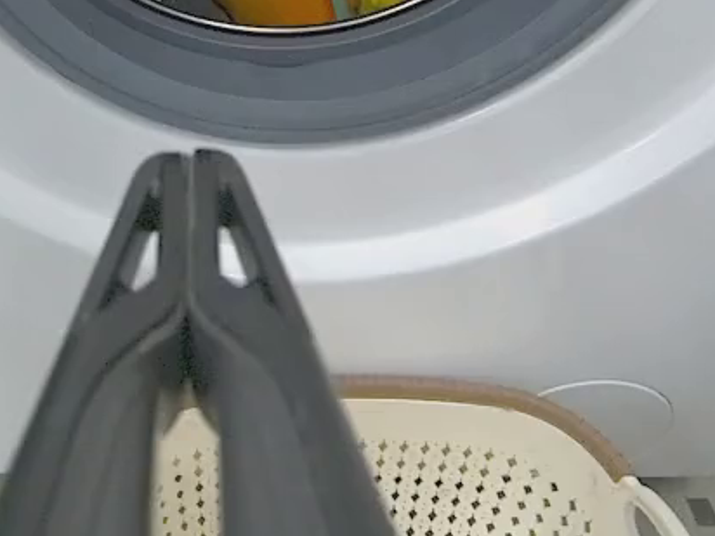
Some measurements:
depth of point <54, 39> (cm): 36
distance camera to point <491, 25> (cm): 41
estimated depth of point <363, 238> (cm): 47
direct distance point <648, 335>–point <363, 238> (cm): 18
